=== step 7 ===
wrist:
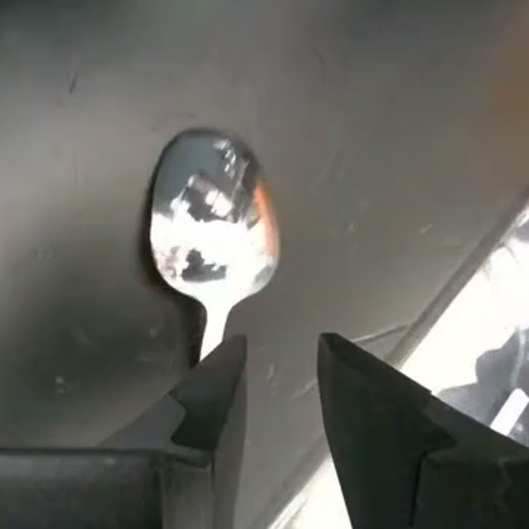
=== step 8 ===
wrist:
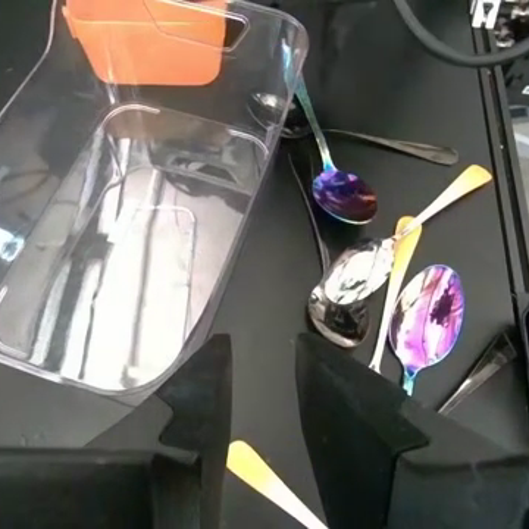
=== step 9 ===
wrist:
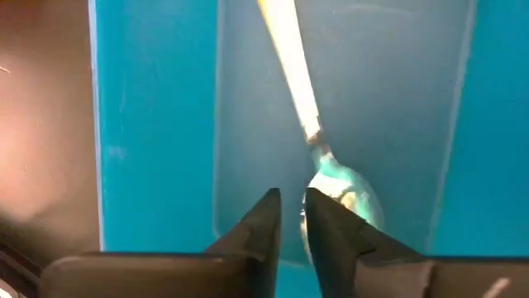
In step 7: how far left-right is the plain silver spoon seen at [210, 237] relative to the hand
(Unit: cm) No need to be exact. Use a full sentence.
The left/right displacement of the plain silver spoon seen at [210, 237] relative to the tool tip is 2 cm left.
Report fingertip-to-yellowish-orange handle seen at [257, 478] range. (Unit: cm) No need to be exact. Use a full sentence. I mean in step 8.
The straight-line distance between the gripper tips and the yellowish-orange handle seen at [257, 478] is 21 cm.
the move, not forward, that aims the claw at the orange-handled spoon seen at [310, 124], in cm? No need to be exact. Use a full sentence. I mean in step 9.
The in-plane displacement between the gripper axis and the orange-handled spoon seen at [310, 124] amounts to 1 cm right and 2 cm up.
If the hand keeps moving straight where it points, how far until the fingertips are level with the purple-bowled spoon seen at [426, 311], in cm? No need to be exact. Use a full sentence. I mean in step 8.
The fingertips would draw even with the purple-bowled spoon seen at [426, 311] after a forward move of 18 cm.
